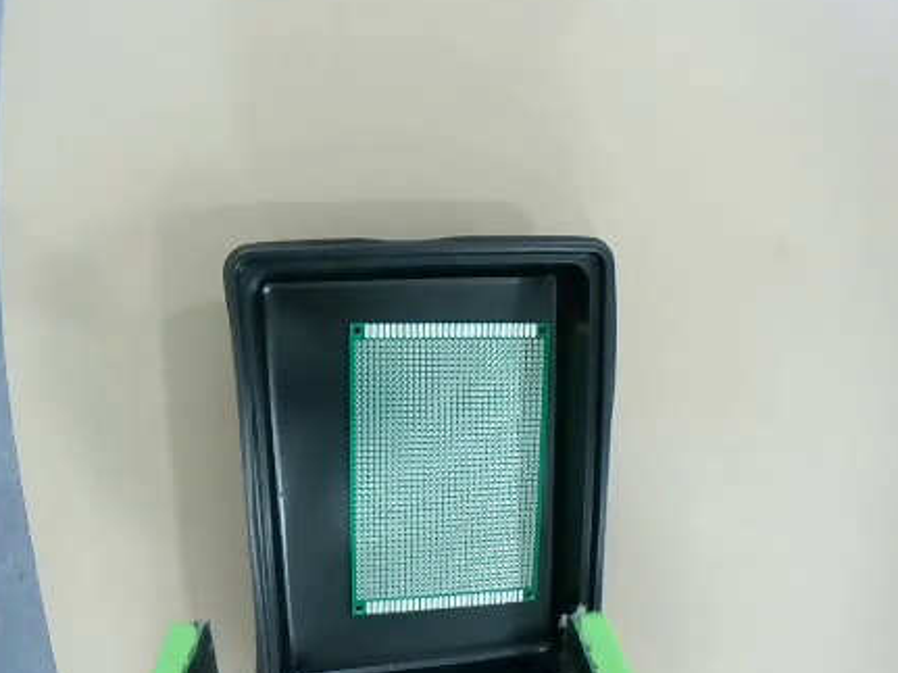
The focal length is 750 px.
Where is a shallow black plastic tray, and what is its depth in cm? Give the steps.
Pixel: (336, 671)
Endpoints: (245, 494), (605, 465)
Size in the image = sqrt((605 - 245)**2 + (494 - 465)**2) = 361 px
Actual size ~ 13.3 cm
Distance from the camera = focal length * actual size / size in the image = 750 * 13.3 / 361 = 27.6 cm
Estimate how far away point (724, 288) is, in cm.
30.6
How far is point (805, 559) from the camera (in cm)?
34.5
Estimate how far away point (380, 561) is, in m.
0.300
